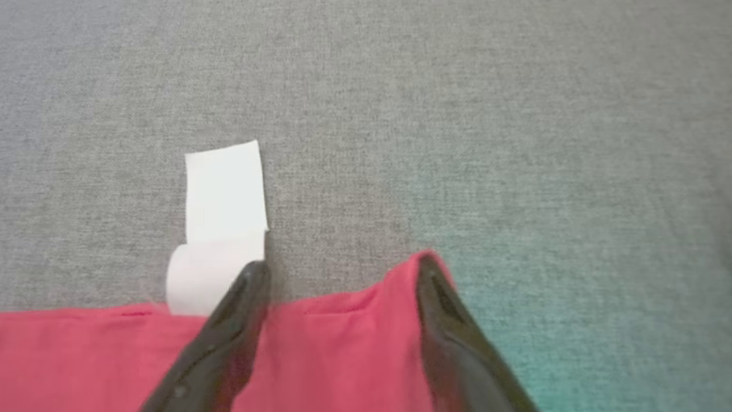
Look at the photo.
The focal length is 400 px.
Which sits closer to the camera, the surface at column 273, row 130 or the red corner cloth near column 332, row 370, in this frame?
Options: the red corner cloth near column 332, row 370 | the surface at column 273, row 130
the red corner cloth near column 332, row 370
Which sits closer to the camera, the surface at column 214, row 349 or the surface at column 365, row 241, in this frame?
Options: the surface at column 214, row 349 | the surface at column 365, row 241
the surface at column 214, row 349
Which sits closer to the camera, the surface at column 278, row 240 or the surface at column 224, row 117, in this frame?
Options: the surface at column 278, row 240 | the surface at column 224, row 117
the surface at column 278, row 240
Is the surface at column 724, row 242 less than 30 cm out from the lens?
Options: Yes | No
Yes
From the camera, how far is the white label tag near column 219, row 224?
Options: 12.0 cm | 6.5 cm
12.0 cm
